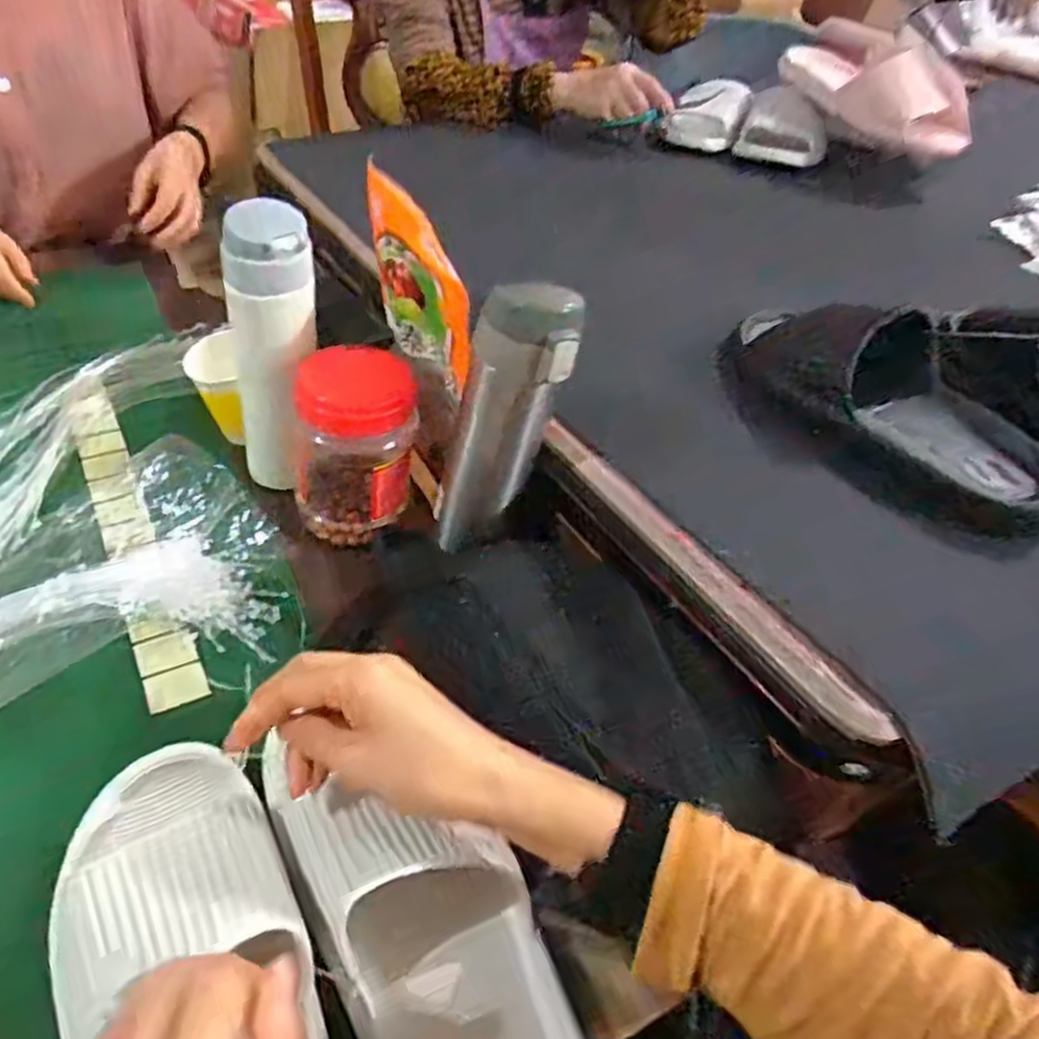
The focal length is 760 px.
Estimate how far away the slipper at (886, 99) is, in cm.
94.5
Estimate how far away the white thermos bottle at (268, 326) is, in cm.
58.3
